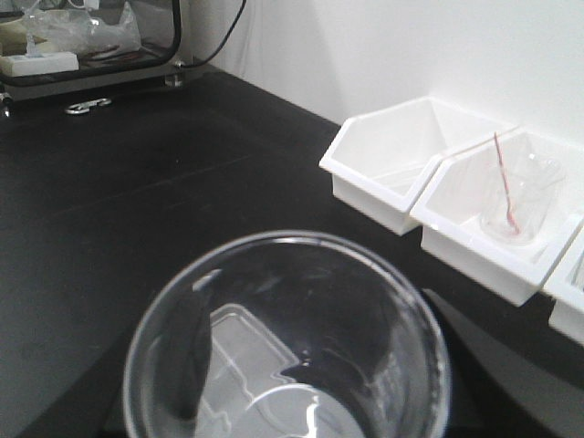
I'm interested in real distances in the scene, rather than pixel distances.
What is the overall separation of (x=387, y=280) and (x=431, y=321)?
1.4 centimetres

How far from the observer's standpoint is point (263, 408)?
111 millimetres

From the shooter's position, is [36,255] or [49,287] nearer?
[49,287]

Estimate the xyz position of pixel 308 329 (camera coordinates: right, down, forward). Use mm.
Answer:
(4, 33, 122)

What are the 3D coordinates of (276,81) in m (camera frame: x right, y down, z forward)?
(-0.038, -0.293, 1.053)

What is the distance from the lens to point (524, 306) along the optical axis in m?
0.501

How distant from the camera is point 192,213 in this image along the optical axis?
63.8 cm

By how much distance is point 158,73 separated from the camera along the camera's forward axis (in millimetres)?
1043

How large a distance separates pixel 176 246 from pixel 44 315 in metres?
0.162

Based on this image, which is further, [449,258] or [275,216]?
[275,216]

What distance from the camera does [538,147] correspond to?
626 millimetres

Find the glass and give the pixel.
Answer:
[239, 352]

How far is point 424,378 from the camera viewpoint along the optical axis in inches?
3.74

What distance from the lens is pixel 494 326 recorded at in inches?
18.59

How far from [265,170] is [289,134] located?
156mm

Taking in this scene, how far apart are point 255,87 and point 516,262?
81.0cm

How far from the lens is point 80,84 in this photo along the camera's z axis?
937mm

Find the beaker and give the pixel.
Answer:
(422,366)

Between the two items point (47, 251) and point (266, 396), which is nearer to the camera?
point (266, 396)
